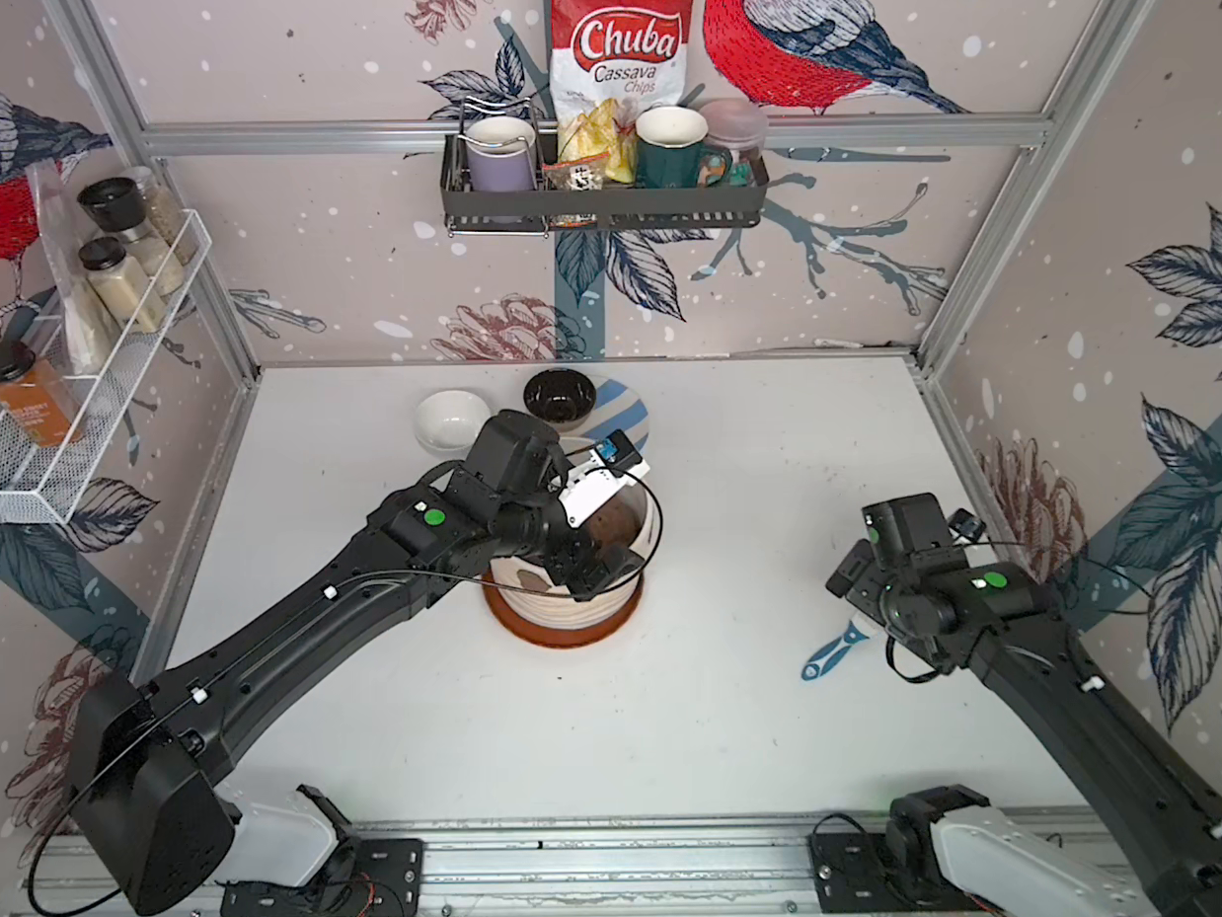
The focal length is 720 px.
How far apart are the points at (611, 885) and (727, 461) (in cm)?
59.3
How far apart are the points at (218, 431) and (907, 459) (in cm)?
111.4
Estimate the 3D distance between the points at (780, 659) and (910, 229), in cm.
70.1
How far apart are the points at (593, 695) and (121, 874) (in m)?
0.551
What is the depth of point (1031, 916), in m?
0.542
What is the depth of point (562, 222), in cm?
89.3
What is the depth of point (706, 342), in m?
1.265
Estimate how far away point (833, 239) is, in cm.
114.7
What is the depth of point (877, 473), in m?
1.087
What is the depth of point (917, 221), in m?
1.107
